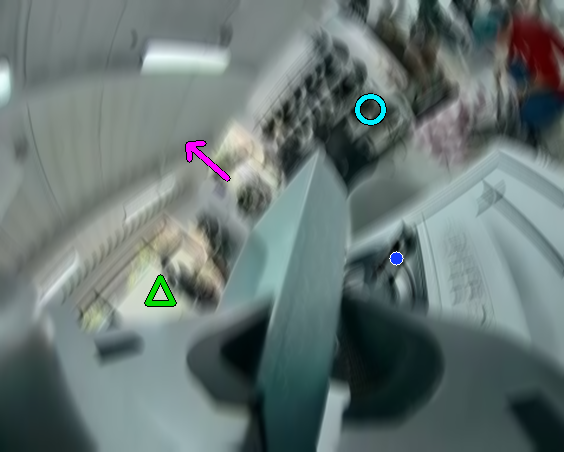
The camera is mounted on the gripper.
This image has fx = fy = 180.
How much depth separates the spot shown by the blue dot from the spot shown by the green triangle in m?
3.98 m.
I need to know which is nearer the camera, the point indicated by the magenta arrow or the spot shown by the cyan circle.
The spot shown by the cyan circle.
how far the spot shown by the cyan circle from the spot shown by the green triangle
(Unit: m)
6.04 m.
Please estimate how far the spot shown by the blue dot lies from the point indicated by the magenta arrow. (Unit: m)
4.33 m.
